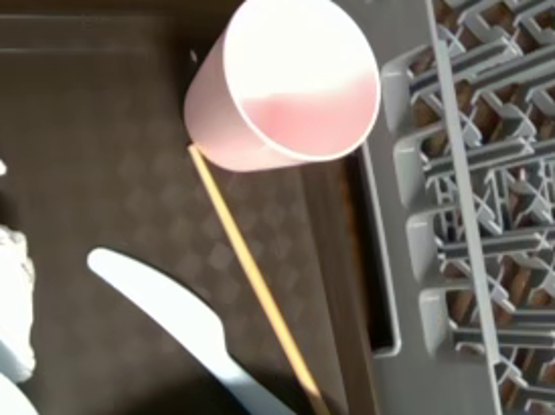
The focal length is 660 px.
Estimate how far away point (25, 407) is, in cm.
24.3
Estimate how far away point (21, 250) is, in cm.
26.2
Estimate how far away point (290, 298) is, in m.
0.36
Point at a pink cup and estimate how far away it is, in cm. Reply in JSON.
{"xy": [284, 94], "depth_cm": 32.7}
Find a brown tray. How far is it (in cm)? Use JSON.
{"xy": [77, 79], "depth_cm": 30.6}
